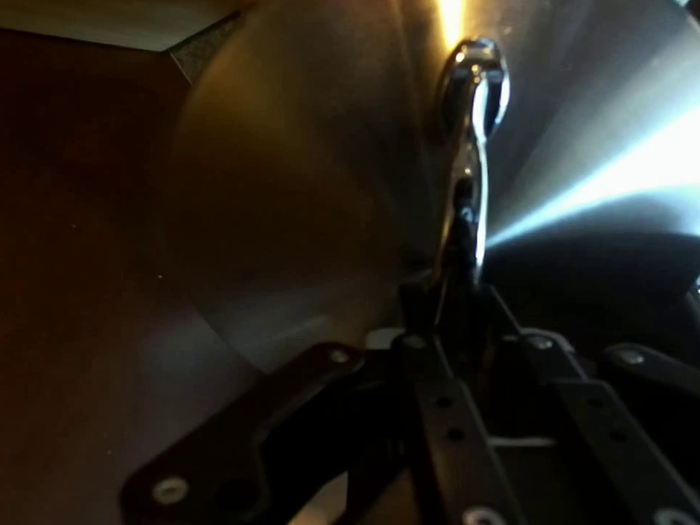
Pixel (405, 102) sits 14.4 cm from the camera.
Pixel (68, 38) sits 33.9 cm from the camera.
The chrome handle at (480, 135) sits 14.3 cm from the camera.
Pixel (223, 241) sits 16.9 cm from the camera.
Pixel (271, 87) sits 14.6 cm from the camera.
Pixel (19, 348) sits 24.7 cm from the camera.
